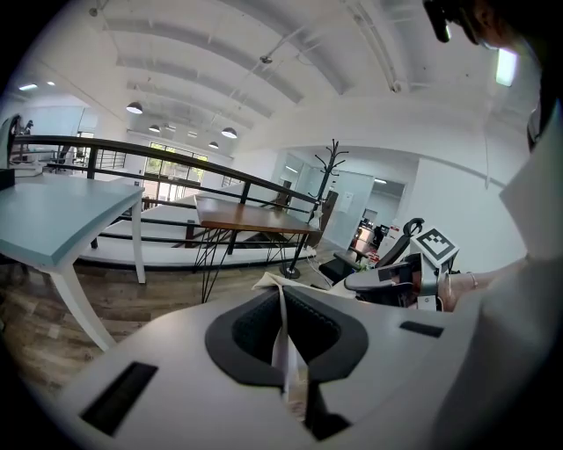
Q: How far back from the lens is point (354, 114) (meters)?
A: 1.933 meters
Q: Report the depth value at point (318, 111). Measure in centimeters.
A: 258.3 centimeters
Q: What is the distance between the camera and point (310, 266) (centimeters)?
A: 196.0 centimeters
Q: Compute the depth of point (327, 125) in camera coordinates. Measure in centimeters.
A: 239.9 centimeters
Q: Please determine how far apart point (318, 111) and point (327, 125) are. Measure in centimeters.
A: 62.8 centimeters
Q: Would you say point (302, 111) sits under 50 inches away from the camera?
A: no
